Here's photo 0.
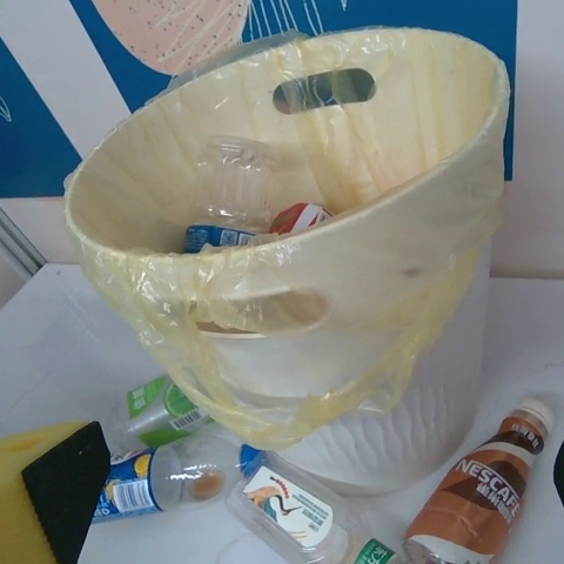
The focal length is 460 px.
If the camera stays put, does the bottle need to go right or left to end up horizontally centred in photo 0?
left
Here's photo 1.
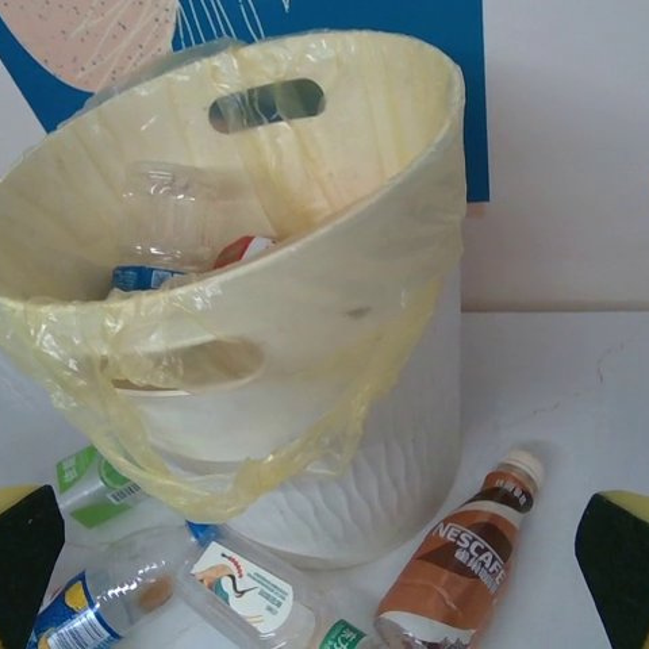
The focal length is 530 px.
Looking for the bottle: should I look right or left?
right
